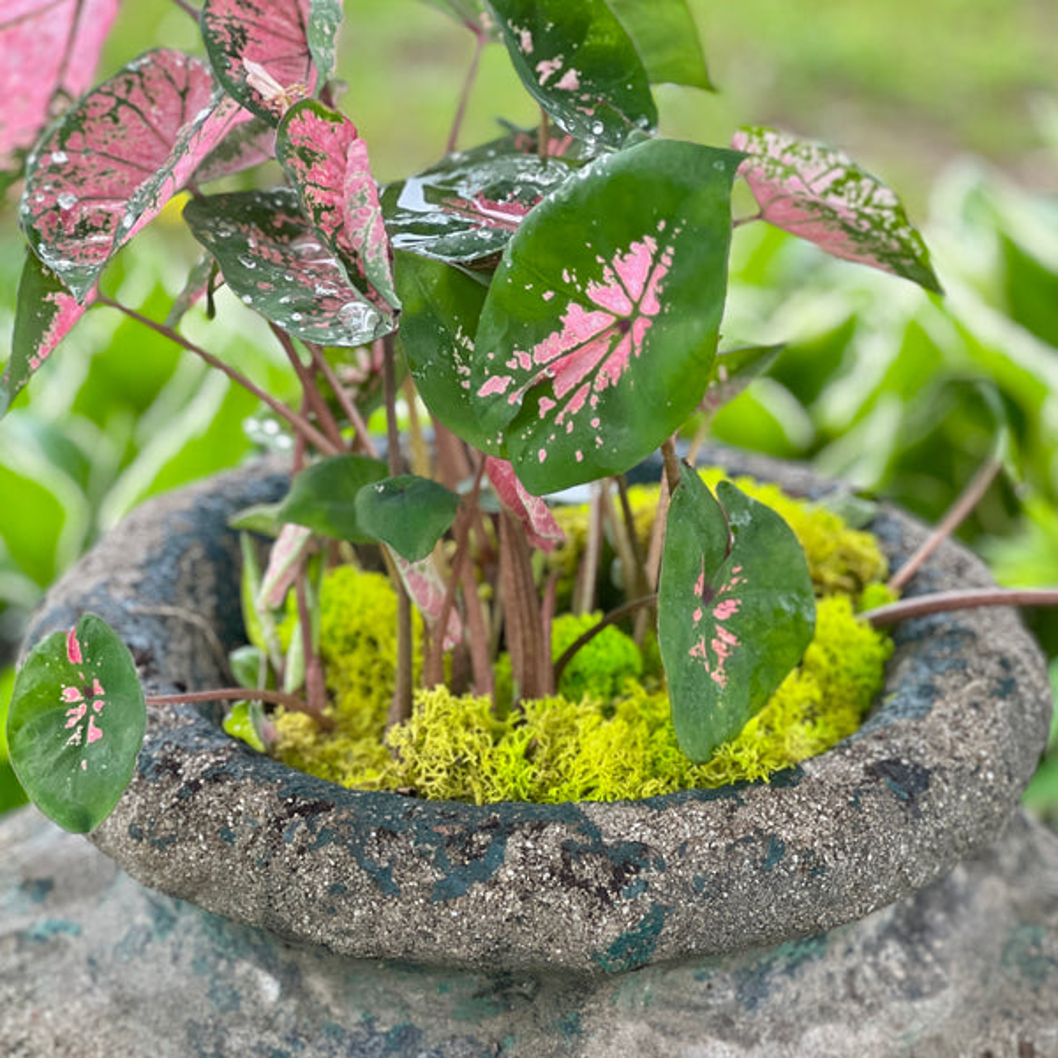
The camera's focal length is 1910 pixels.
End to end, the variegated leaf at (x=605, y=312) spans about 5 inches.
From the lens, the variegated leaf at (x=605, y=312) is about 27 inches away.
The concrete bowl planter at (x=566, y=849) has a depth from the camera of 29 inches.
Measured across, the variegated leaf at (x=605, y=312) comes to 3 inches.
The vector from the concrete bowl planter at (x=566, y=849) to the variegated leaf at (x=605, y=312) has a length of 8 inches.
